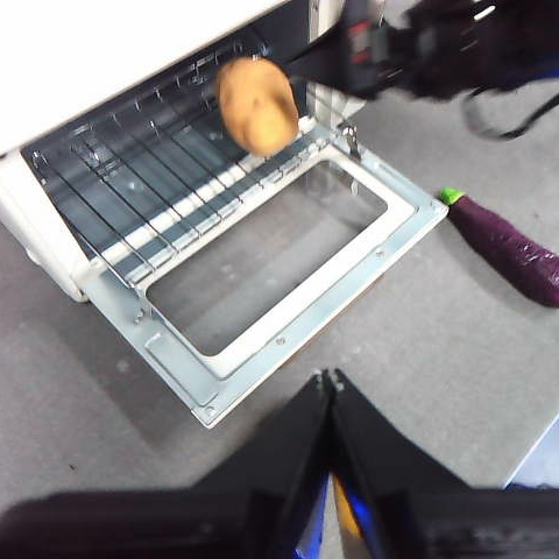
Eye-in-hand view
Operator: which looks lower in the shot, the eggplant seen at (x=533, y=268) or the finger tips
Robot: The finger tips are lower in the shot.
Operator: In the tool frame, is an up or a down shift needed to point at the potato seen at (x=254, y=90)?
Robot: Move the gripper up.
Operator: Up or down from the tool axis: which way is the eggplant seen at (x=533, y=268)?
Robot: Move down.
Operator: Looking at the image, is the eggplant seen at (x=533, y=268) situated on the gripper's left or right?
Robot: Right, that's it.
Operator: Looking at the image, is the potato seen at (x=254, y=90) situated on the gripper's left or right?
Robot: Left, that's it.
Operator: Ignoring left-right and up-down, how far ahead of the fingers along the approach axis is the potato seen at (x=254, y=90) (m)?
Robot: 0.336 meters ahead.
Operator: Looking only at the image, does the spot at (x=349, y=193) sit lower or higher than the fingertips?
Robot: In the image, the spot at (x=349, y=193) appears higher than the fingertips.
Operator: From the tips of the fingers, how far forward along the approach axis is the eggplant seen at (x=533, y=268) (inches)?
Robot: The eggplant seen at (x=533, y=268): 13.9 inches.
